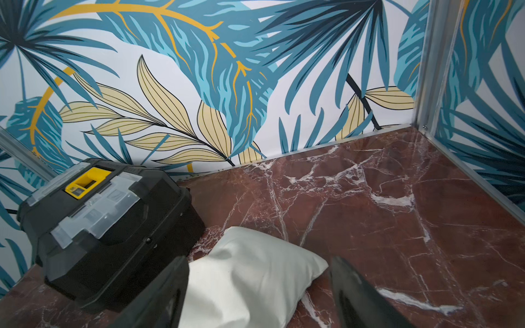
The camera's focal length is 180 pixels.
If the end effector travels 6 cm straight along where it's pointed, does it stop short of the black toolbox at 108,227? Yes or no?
Yes
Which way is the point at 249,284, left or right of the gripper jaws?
Should be left.
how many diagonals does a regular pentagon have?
A regular pentagon has five diagonals.
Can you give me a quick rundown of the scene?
A black toolbox with a yellow latch and a white, soft-looking item sit on a dark reddish-brown marbled surface. Behind them are panels printed with blue, teal and yellow tropical leaves. Two dark gripper fingers poke in at the bottom edge.
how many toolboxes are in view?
There is one toolbox.
